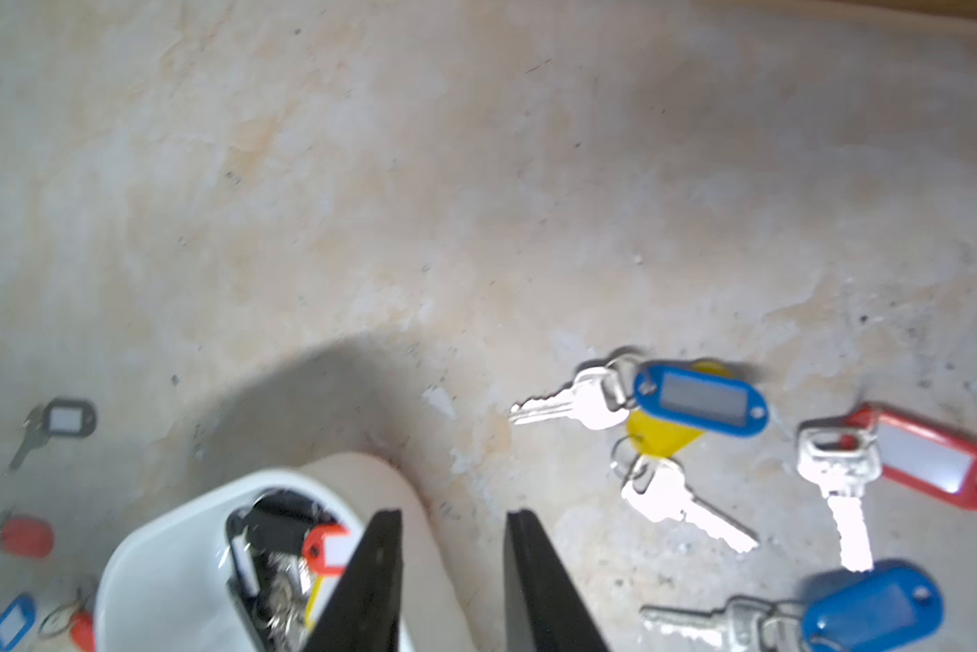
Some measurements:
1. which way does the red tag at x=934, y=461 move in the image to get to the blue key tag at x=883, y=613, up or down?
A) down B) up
A
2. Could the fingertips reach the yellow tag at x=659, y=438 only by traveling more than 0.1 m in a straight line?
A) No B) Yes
B
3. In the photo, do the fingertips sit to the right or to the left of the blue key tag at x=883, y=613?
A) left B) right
A
